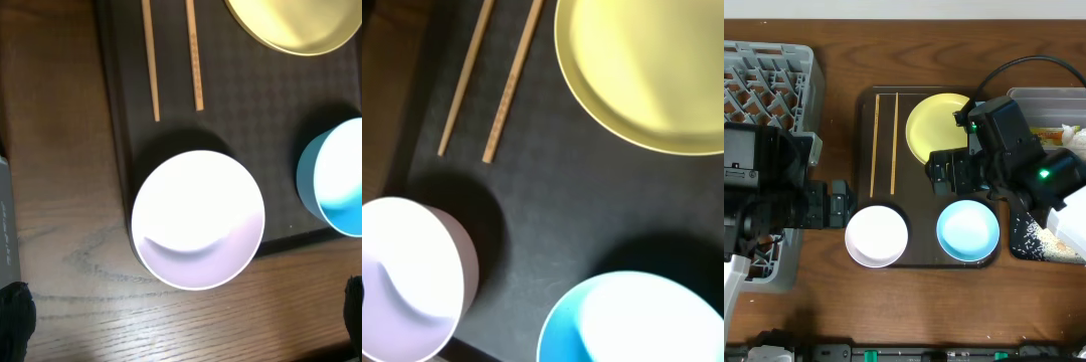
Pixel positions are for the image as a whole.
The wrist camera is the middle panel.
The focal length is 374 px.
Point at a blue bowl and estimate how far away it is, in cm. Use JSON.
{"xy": [640, 316], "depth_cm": 25.1}
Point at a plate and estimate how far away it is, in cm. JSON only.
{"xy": [708, 46], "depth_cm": 25.4}
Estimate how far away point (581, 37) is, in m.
0.280
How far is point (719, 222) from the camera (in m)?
0.245
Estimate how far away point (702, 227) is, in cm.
24.8
